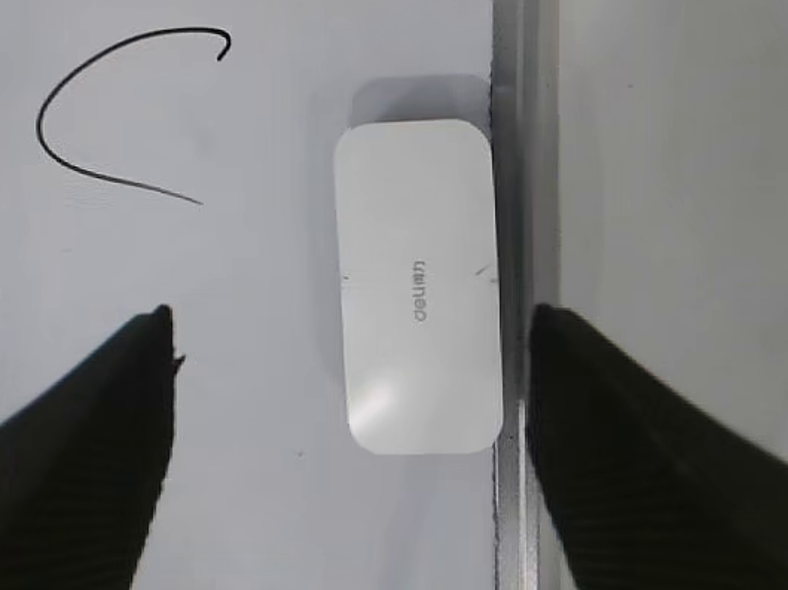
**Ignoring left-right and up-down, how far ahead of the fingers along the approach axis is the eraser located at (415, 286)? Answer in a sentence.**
Along the gripper's pointing direction, the eraser located at (415, 286) lies ahead of the fingertips by 14.9 centimetres.

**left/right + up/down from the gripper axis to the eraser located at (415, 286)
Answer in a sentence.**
The sideways and vertical offset from the gripper's axis to the eraser located at (415, 286) is 3.0 centimetres to the right and 7.5 centimetres down.

